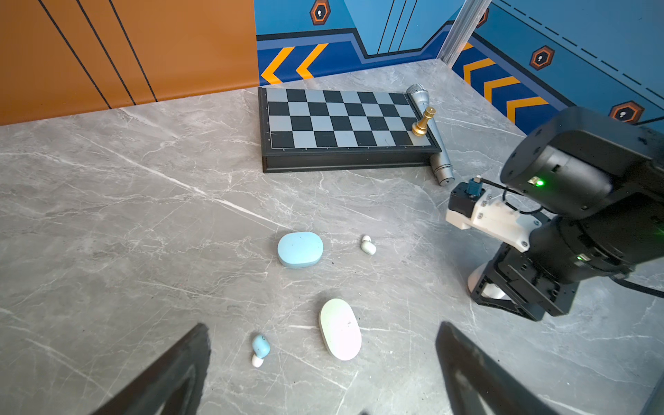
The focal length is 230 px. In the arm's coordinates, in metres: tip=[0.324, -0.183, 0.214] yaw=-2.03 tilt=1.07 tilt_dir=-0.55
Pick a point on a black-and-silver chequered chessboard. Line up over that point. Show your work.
Black-and-silver chequered chessboard: pixel (323, 130)
Where the gripper would land: (291, 360)
Error right in the picture: about 0.031 m
Error up in the picture: about 0.309 m
Picture right, in the arm's axes = (cos(yaw), sin(yaw)) = (cos(-2.03), sin(-2.03)) = (-0.443, -0.896)
Picture up, in the arm's axes = (-sin(yaw), cos(yaw)) = (0.896, -0.443)
Move = error right * picture right + error up * picture up = 0.031 * (-0.443, -0.896) + 0.309 * (0.896, -0.443) = (0.263, -0.165) m
New position = tip + move = (0.324, -0.183) + (0.263, -0.165) = (0.587, -0.348) m
Length of the move = sqrt(0.263^2 + (-0.165)^2) = 0.310 m
Lined up before the move (within 0.02 m)? 0.310 >= 0.02, so no
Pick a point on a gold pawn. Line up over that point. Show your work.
Gold pawn: pixel (420, 124)
Where the gripper would land: (291, 360)
Error right in the picture: about 0.206 m
Error up in the picture: about 0.334 m
Picture right, in the arm's axes = (cos(yaw), sin(yaw)) = (cos(-2.03), sin(-2.03)) = (-0.443, -0.896)
Picture up, in the arm's axes = (-sin(yaw), cos(yaw)) = (0.896, -0.443)
Move = error right * picture right + error up * picture up = 0.206 * (-0.443, -0.896) + 0.334 * (0.896, -0.443) = (0.208, -0.333) m
New position = tip + move = (0.324, -0.183) + (0.208, -0.333) = (0.532, -0.516) m
Length of the move = sqrt(0.208^2 + (-0.333)^2) = 0.393 m
Lined up before the move (within 0.02 m)? 0.393 >= 0.02, so no
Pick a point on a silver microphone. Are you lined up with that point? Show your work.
Silver microphone: pixel (441, 166)
Where the gripper would land: (291, 360)
Error right in the picture: about 0.247 m
Error up in the picture: about 0.273 m
Picture right, in the arm's axes = (cos(yaw), sin(yaw)) = (cos(-2.03), sin(-2.03)) = (-0.443, -0.896)
Picture up, in the arm's axes = (-sin(yaw), cos(yaw)) = (0.896, -0.443)
Move = error right * picture right + error up * picture up = 0.247 * (-0.443, -0.896) + 0.273 * (0.896, -0.443) = (0.135, -0.342) m
New position = tip + move = (0.324, -0.183) + (0.135, -0.342) = (0.459, -0.525) m
Length of the move = sqrt(0.135^2 + (-0.342)^2) = 0.368 m
Lined up (within 0.02 m)? 0.368 >= 0.02, so no
